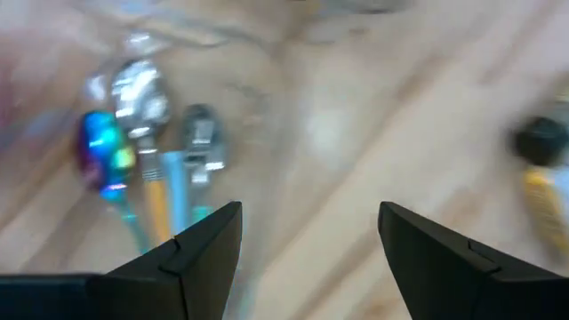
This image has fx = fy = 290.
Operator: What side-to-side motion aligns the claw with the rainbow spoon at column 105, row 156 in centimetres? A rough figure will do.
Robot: Maybe 15 cm to the left.
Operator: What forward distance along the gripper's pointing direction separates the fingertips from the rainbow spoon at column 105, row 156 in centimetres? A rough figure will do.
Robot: Looks like 11 cm.
